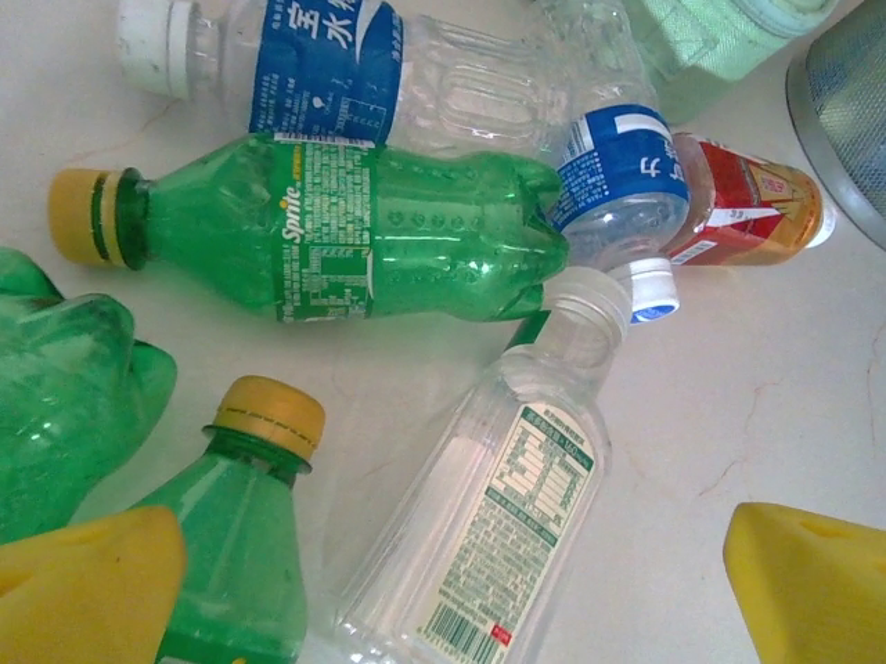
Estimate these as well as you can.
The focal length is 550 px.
Imagine showing someone this image flipped left-to-right; which object would they see farther right, the crushed green bottle located at (62, 401) or the green Sprite bottle located at (375, 228)?
The crushed green bottle.
If the yellow-capped green bottle located at (237, 554) were turned to face the crushed green bottle located at (62, 401), would it be facing to the left or right in the photo?
Left.
Which direction should a lid resting on the green Sprite bottle located at (375, 228) be shifted in the image to cover the yellow-capped green bottle located at (237, 554) instead, right or left?
Left.
